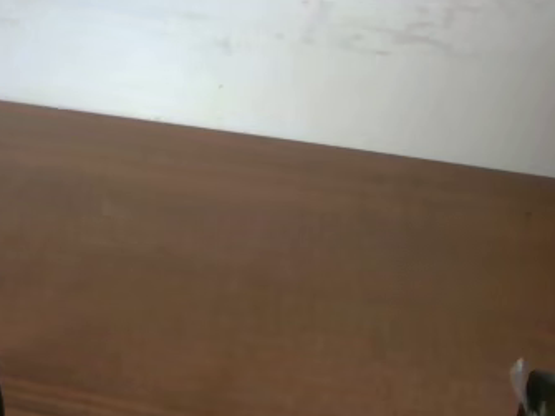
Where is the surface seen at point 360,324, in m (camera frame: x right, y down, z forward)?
(0.056, 0.079, 0.372)

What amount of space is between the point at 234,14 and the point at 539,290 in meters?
0.395

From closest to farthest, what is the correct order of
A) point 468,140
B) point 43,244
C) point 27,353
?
point 27,353 < point 43,244 < point 468,140

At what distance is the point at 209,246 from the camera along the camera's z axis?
43.0 centimetres

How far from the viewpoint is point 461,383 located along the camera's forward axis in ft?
1.105

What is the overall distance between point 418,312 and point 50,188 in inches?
12.95

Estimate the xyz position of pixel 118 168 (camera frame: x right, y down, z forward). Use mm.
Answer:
(-156, -39, 522)

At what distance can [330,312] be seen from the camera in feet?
1.240

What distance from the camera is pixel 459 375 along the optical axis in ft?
1.123

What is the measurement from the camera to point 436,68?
58.1 cm

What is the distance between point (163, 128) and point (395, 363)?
1.291 ft

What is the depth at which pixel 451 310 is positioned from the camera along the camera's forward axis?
15.62 inches

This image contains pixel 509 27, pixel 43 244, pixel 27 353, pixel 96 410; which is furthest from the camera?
pixel 509 27

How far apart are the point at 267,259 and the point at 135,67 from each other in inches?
12.08

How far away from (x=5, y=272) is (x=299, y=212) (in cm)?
24.5

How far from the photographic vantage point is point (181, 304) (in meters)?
0.366

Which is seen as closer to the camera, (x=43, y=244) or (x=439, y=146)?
(x=43, y=244)

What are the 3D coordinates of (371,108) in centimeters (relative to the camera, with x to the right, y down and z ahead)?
(10.6, -11.3, 60.8)

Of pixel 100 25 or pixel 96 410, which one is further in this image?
pixel 100 25

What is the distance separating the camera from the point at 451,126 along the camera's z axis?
0.612 metres

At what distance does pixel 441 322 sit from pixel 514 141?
0.319 metres

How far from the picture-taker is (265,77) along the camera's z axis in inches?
23.52

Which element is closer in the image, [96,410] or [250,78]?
[96,410]
